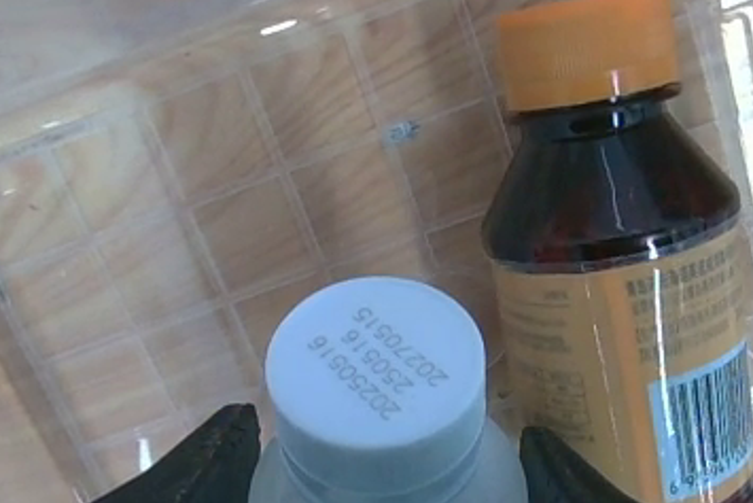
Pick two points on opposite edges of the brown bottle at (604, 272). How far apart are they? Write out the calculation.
True size ≈ 4.1 cm
Edges: (496, 282), (741, 260)
Apparent size = √((741 − 496)² + (282 − 260)²) = 246 px
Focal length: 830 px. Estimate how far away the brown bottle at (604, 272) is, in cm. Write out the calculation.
Depth = focal length × true size / apparent size = 830 × 4.1 / 246 = 13.8 cm
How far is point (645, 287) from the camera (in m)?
0.130
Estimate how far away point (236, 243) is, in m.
0.175
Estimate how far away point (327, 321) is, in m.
0.120
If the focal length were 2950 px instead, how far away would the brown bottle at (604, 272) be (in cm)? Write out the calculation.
Depth = focal length × true size / apparent size = 2950 × 4.1 / 246 = 49.2 cm
